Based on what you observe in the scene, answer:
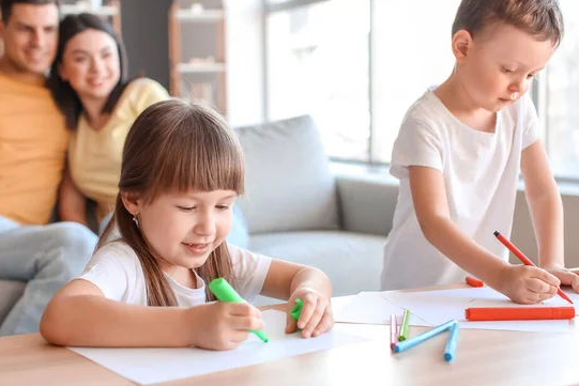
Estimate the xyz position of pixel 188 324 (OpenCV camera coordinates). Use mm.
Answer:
(-127, 166, 1025)

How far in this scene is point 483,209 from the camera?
1.72 metres

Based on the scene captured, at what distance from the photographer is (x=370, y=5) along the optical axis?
186 inches

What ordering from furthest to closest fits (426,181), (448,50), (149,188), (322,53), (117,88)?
(322,53)
(448,50)
(117,88)
(426,181)
(149,188)

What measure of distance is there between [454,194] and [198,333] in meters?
0.82

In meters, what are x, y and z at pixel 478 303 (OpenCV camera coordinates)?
(0.29, 0.17, 1.26)

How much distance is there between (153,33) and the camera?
705 cm

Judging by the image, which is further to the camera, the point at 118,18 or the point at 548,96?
the point at 118,18

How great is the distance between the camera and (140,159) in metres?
1.24

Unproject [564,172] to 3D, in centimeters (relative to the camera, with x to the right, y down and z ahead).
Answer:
(116, -9, 339)

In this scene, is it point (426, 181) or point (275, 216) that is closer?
point (426, 181)

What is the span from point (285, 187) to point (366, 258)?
1.68ft

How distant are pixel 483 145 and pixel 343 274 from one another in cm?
125

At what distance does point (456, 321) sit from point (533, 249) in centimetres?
159

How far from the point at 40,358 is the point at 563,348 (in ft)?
2.11

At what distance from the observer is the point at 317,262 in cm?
283

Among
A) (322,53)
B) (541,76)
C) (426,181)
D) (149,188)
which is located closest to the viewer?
(149,188)

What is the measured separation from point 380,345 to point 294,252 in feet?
5.99

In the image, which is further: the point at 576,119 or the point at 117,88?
the point at 576,119

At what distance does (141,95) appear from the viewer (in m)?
2.57

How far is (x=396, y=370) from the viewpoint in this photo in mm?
918

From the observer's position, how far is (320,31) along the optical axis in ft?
17.8

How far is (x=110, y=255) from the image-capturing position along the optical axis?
1222 mm
